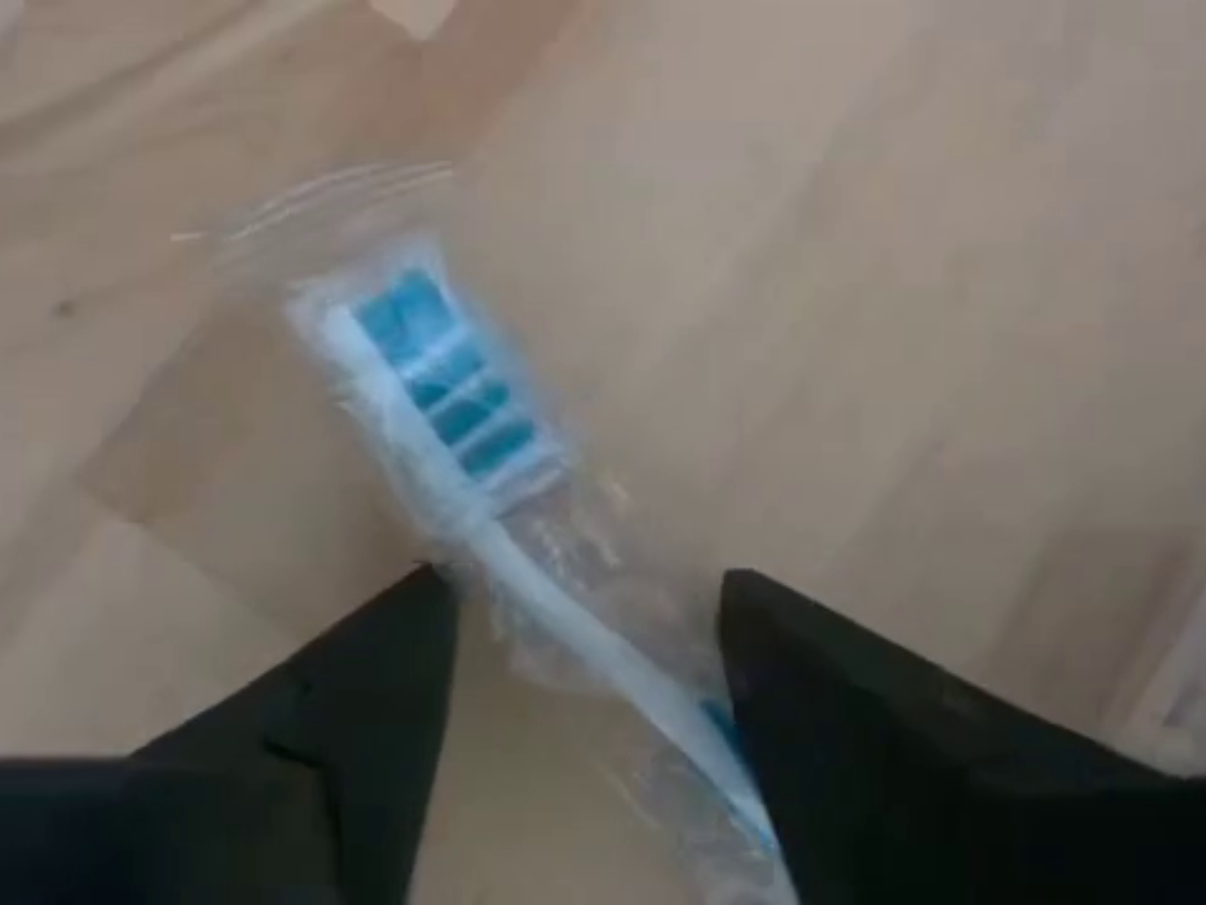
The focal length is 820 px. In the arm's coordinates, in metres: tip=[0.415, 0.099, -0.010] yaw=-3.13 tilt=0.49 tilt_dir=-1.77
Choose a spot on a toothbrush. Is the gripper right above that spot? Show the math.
Toothbrush: pixel (473, 453)
Where the gripper would land: (604, 595)
Offset right in the image ≈ -0.019 m
Offset up in the image ≈ 0.016 m
Image right, in the arm's axes = (cos(yaw), sin(yaw)) = (cos(-3.13), sin(-3.13)) = (-1.000, -0.012)
Image up, in the arm's axes = (-sin(yaw), cos(yaw)) = (0.012, -1.000)
Move = offset right × image right + offset up × image up = -0.019 × (-1.000, -0.012) + 0.016 × (0.012, -1.000) = (0.019, -0.016) m
New position = tip + move = (0.415, 0.099) + (0.019, -0.016) = (0.434, 0.083) m
Length of the move = √(0.019² + (-0.016)²) = 0.025 m
Lined up (within 0.02 m)? 0.025 ≥ 0.02, so no
